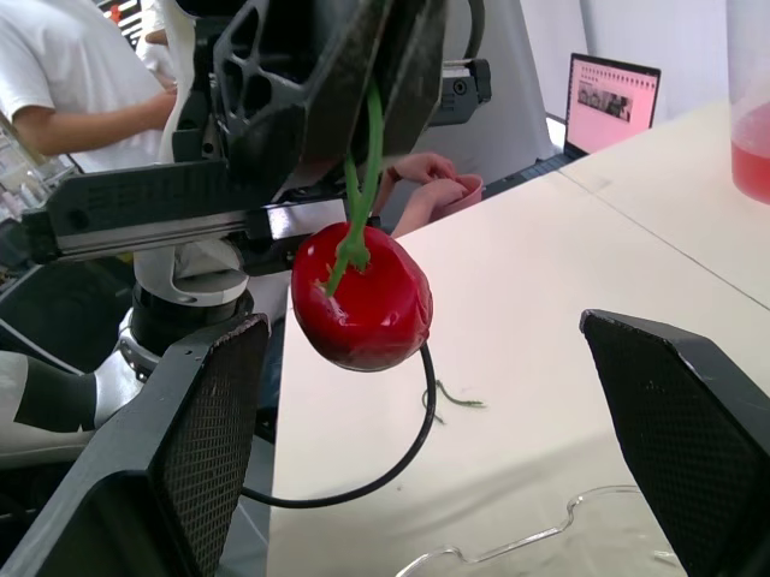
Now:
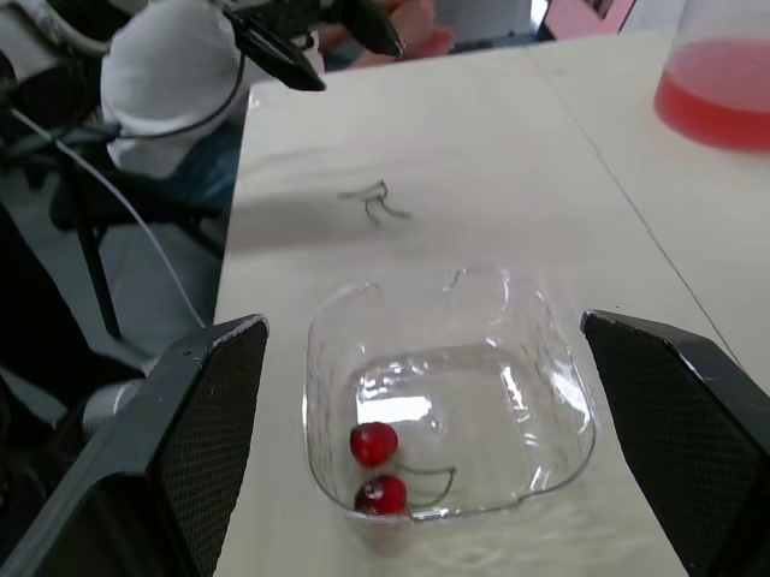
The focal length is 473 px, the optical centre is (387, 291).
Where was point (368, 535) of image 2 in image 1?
out of view
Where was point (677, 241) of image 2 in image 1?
out of view
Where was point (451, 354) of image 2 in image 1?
out of view
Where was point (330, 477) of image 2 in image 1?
out of view
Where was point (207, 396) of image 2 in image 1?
on the gripper
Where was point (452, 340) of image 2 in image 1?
out of view
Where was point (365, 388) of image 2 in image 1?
out of view
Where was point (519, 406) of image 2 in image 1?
out of view
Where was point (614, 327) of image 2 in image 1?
on the gripper
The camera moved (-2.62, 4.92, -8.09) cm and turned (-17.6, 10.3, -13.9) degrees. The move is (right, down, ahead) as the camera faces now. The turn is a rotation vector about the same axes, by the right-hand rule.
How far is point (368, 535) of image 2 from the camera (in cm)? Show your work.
In image 1: out of view, so can't triangulate
Estimated depth ≈ 28.2 cm
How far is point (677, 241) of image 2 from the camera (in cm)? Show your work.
In image 1: out of view, so can't triangulate
Estimated depth ≈ 40.7 cm
